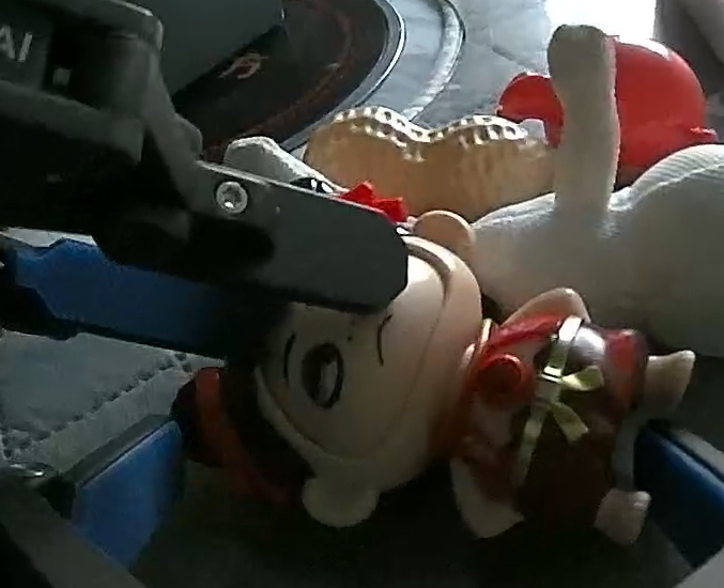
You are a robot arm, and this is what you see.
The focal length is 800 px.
- Find which of the point at [705, 172] and the point at [329, 47] lies farther from the camera. Answer in JSON.
- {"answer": "point at [329, 47]"}
- The point at [493, 269] — depth, in mm? Roughly is fine. Answer in JSON.
- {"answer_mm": 184}
- Between the point at [39, 8] and the point at [471, 587], which is at greater depth? Answer in JSON.
- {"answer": "point at [471, 587]"}
- How far is the point at [713, 360] from me, looking through this camera, in mm? Roughly is fine. Answer in JSON.
- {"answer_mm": 193}
- camera to the point at [622, 474] distance pls
Use mm. Roughly is fine. Answer in JSON.
- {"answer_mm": 143}
- Measure the point at [622, 474] to the point at [471, 587], straight line. Use mm. Roughly is fine. Answer in JSON.
- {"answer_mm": 42}
